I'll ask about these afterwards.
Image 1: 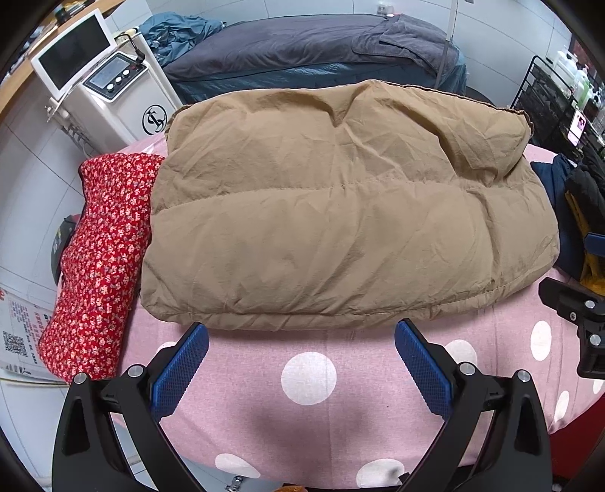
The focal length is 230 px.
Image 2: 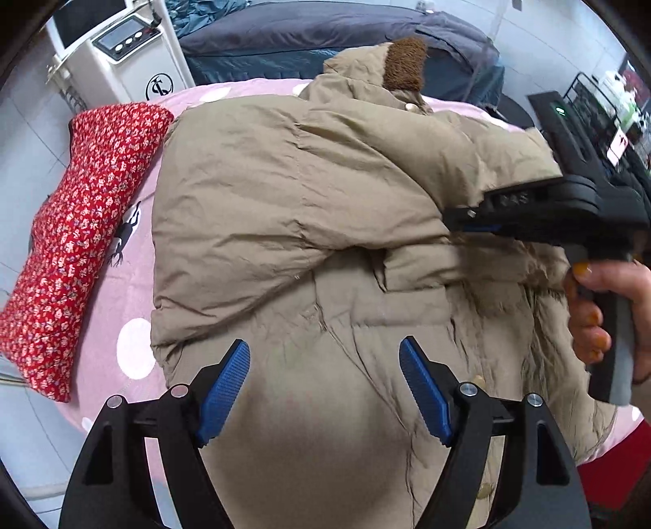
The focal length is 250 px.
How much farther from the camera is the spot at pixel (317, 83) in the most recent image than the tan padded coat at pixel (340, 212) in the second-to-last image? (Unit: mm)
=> 94 millimetres
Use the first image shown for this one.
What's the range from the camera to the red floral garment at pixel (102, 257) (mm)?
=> 261 millimetres
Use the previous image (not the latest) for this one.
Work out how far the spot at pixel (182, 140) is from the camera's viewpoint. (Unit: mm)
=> 197 millimetres
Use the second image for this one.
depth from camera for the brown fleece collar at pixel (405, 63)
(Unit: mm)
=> 241 millimetres
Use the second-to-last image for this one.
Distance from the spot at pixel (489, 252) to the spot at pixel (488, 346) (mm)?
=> 144 millimetres
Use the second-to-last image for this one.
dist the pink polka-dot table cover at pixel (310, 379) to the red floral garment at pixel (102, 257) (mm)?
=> 345 millimetres
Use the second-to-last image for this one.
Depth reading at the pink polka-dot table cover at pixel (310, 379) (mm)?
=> 231 millimetres
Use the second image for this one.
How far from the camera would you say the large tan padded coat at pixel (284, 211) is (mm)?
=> 159 millimetres
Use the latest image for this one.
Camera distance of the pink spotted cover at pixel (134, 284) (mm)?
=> 241 millimetres
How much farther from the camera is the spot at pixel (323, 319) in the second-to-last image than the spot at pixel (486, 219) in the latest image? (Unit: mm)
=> 54 millimetres
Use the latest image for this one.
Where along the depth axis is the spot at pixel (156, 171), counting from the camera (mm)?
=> 306 millimetres
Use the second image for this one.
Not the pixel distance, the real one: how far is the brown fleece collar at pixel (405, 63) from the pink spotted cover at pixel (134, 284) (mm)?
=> 453 millimetres
